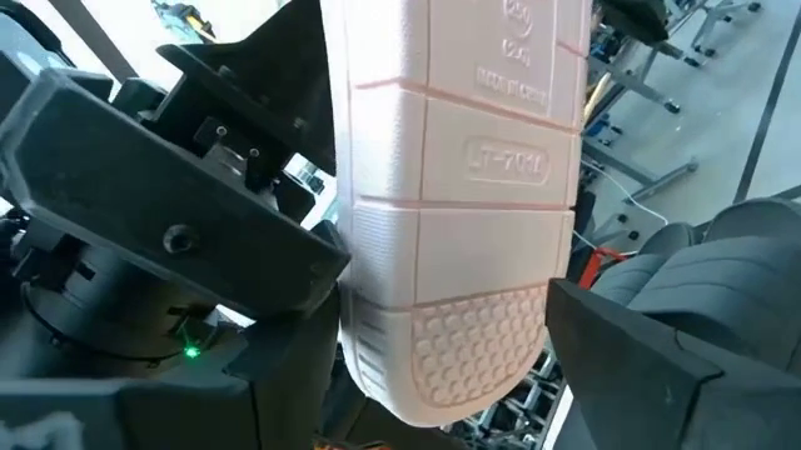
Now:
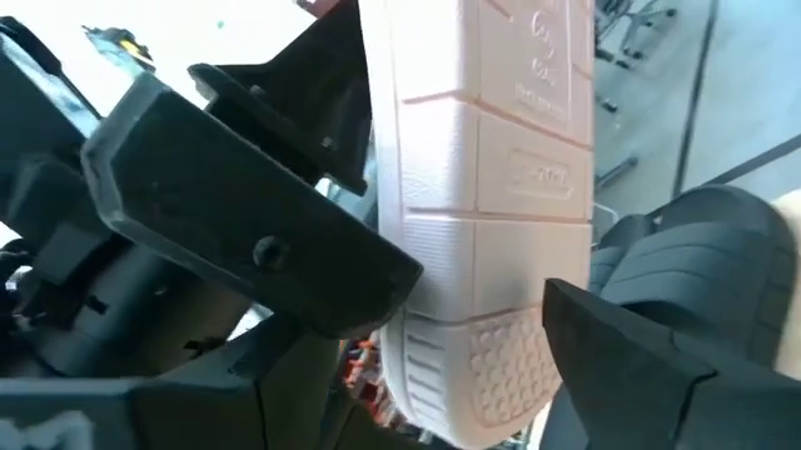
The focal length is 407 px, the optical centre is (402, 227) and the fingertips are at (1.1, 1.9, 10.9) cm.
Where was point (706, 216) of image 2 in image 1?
[758, 231]
